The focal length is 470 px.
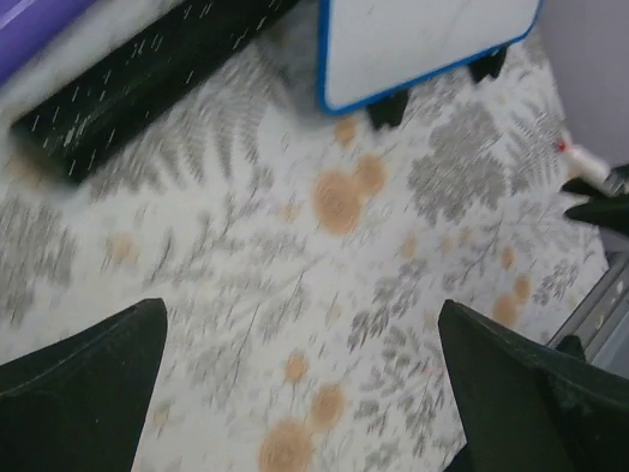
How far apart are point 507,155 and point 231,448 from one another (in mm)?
378

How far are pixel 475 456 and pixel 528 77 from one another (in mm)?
495

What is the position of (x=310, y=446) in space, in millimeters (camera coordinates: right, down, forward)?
(-3, 138, 303)

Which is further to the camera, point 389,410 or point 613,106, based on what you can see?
point 613,106

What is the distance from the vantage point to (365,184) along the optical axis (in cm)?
35.6

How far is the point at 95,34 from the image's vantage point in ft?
0.819

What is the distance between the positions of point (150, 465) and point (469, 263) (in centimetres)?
30.5

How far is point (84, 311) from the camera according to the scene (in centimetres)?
23.3

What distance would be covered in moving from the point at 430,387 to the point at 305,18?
0.971 ft

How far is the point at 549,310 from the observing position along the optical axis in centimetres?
49.6

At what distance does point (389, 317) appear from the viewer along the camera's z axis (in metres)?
0.357

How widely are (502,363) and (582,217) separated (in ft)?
0.629

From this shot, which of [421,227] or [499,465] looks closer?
[499,465]

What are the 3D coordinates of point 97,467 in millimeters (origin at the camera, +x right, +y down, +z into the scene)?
(-48, 52, 101)

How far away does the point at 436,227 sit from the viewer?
400mm

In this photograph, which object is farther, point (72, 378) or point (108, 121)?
point (108, 121)

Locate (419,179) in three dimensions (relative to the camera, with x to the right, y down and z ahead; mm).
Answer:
(87, -46, 393)

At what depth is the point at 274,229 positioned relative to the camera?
0.304 metres

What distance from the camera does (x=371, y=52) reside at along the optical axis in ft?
1.024

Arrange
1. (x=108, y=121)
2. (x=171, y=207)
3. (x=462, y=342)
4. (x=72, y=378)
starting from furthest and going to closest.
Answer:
1. (x=171, y=207)
2. (x=108, y=121)
3. (x=462, y=342)
4. (x=72, y=378)

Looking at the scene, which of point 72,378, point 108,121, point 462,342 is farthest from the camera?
point 108,121

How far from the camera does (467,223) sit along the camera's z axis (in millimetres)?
426

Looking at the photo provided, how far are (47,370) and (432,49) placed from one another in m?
0.350
